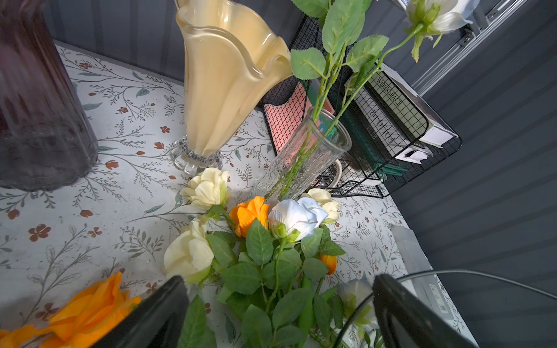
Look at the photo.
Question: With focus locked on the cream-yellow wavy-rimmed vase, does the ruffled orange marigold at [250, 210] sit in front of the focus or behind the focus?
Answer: behind the focus

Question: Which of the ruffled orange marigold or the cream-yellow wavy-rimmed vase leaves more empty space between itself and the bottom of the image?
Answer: the cream-yellow wavy-rimmed vase

